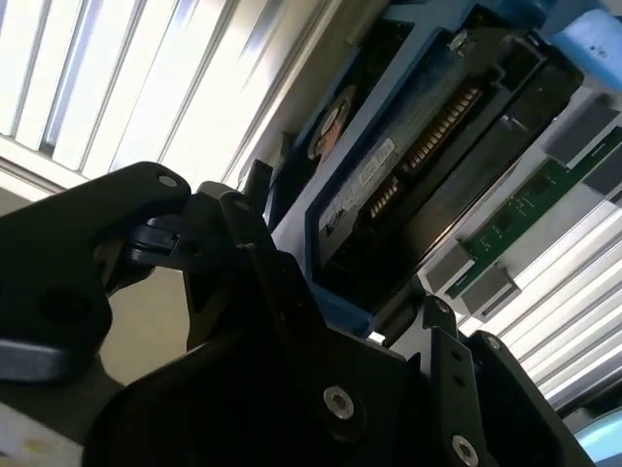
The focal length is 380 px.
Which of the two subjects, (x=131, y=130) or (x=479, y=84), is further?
(x=131, y=130)

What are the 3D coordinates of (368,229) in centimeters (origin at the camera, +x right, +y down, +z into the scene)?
(1.3, -0.2, 9.1)

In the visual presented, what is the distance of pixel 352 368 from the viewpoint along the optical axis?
0.07m

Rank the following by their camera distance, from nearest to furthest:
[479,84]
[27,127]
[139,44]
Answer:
[479,84]
[139,44]
[27,127]

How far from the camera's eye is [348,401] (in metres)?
0.06

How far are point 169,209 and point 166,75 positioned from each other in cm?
15.6

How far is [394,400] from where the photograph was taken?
77 mm

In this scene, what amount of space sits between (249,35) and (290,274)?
0.552 ft

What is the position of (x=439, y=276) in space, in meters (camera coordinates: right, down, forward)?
(0.088, 0.027, 0.262)

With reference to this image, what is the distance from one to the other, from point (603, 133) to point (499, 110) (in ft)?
0.58

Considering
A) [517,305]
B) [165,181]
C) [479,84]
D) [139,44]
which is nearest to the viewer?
[479,84]

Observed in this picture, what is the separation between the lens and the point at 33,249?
64mm

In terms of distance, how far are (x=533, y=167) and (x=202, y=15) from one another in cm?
21.1

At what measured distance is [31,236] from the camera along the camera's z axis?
6.6cm

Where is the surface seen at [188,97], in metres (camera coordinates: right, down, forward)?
(-0.071, -0.080, 0.220)

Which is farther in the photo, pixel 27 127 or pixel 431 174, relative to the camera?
pixel 27 127

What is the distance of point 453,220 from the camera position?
0.09 meters

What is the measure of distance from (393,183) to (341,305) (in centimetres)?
3.2

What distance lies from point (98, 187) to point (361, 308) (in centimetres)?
6.7

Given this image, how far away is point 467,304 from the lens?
0.905ft

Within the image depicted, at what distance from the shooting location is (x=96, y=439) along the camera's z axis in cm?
5.1

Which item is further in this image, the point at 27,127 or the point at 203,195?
the point at 27,127

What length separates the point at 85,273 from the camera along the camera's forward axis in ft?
0.21
